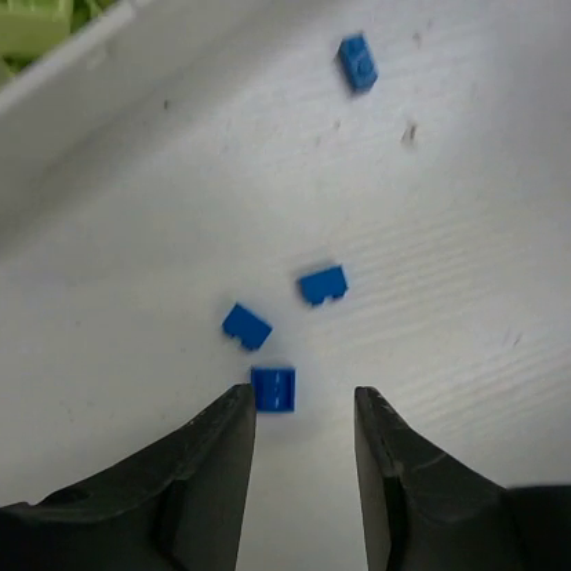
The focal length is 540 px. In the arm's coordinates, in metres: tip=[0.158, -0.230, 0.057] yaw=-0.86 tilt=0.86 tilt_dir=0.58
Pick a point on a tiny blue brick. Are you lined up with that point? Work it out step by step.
Tiny blue brick: pixel (355, 58)
Going straight down, the gripper lands at: (298, 378)
Offset right in the image ≈ 0.019 m
Offset up in the image ≈ 0.111 m
Image right, in the arm's axes = (cos(yaw), sin(yaw)) = (cos(-0.86), sin(-0.86)) = (0.652, -0.758)
Image up, in the arm's axes = (-sin(yaw), cos(yaw)) = (0.758, 0.652)
Move = offset right × image right + offset up × image up = 0.019 × (0.652, -0.758) + 0.111 × (0.758, 0.652) = (0.097, 0.058) m
New position = tip + move = (0.158, -0.230) + (0.097, 0.058) = (0.255, -0.172) m
Length of the move = √(0.097² + 0.058²) = 0.113 m
Lined up (within 0.02 m)? 0.113 ≥ 0.02, so no
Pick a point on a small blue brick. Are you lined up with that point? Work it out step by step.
Small blue brick: pixel (242, 324)
Going straight down, the gripper lands at: (298, 378)
Offset right in the image ≈ -0.020 m
Offset up in the image ≈ 0.020 m
Image right, in the arm's axes = (cos(yaw), sin(yaw)) = (cos(-0.86), sin(-0.86)) = (0.652, -0.758)
Image up, in the arm's axes = (-sin(yaw), cos(yaw)) = (0.758, 0.652)
Move = offset right × image right + offset up × image up = -0.020 × (0.652, -0.758) + 0.020 × (0.758, 0.652) = (0.002, 0.028) m
New position = tip + move = (0.158, -0.230) + (0.002, 0.028) = (0.160, -0.202) m
Length of the move = √(0.002² + 0.028²) = 0.028 m
Lined up (within 0.02 m)? 0.028 ≥ 0.02, so no
